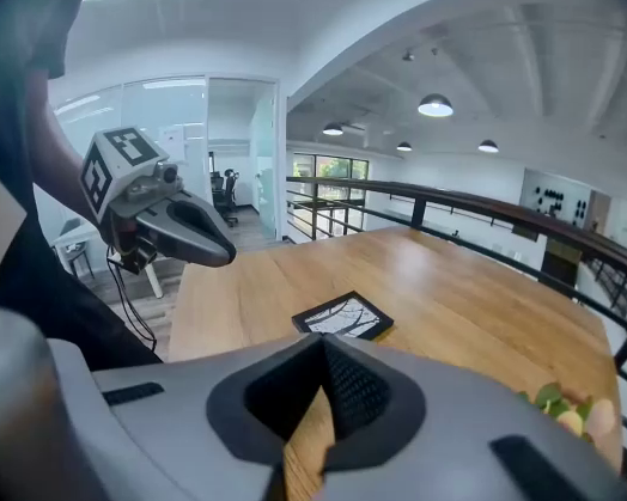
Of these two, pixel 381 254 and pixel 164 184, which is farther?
pixel 381 254

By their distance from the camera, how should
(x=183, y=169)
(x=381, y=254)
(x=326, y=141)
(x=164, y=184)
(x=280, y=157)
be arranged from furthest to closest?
1. (x=326, y=141)
2. (x=280, y=157)
3. (x=183, y=169)
4. (x=381, y=254)
5. (x=164, y=184)

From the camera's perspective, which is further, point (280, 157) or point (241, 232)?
point (241, 232)

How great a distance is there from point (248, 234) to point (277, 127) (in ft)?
5.86

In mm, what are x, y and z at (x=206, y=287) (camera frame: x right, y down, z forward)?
(-261, 91, 403)

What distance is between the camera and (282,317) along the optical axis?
33.2cm

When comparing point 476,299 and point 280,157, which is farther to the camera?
point 280,157

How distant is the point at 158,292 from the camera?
140.7 centimetres

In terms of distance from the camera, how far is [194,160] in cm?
189.4

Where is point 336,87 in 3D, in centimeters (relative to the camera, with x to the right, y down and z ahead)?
(51.3, -385.1, 335.6)

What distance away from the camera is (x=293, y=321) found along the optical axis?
316 mm

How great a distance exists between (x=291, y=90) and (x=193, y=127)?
4.530ft

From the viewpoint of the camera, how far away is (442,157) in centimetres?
449.8

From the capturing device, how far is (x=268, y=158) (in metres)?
2.55

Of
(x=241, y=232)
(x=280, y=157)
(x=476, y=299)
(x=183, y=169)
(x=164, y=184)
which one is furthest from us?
(x=241, y=232)

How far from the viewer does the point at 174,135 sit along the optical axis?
1655 mm

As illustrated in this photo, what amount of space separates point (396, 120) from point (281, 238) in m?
4.80

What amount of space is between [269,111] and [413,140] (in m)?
4.83

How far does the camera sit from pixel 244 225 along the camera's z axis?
357.8 centimetres

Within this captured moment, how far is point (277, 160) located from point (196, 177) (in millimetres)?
1095

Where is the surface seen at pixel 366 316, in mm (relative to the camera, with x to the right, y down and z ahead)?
(100, 126, 324)

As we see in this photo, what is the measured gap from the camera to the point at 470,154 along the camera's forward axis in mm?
3738

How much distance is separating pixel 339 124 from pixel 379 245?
459.4 centimetres
